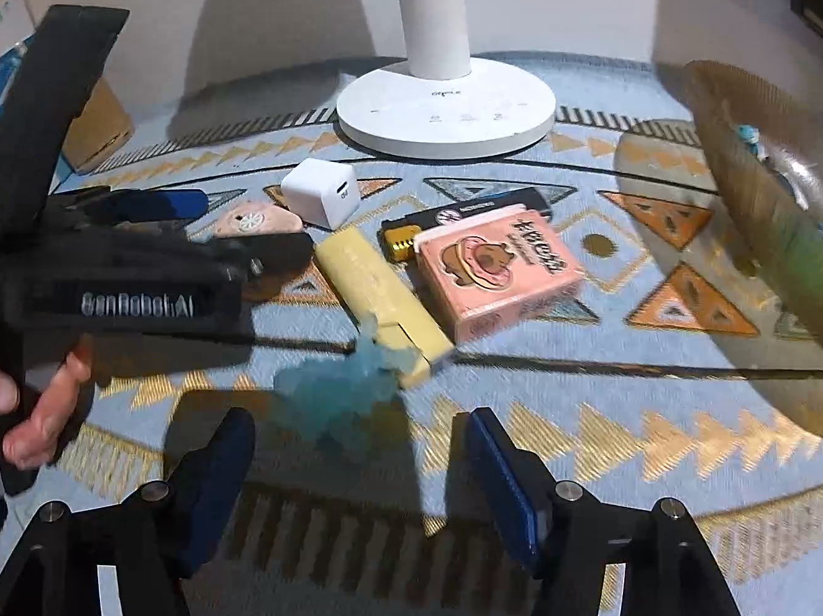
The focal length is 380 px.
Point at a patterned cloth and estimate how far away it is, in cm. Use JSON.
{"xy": [599, 433], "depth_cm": 10.9}
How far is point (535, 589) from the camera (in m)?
0.086
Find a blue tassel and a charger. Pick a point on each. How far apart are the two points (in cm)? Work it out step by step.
Blue tassel: at (338, 389), depth ≈ 12.2 cm
Charger: at (319, 191), depth ≈ 17.3 cm
Offset in the image plane ≈ 8.3 cm
Depth offset = 17.3 - 12.2 = 5.1 cm
Total distance = √(offset in the image plane² + depth offset²) = √(8.3² + 5.1²) = 9.7 cm
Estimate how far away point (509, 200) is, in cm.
16.4
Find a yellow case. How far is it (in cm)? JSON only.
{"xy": [382, 298], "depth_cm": 14.6}
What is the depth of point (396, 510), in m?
0.111
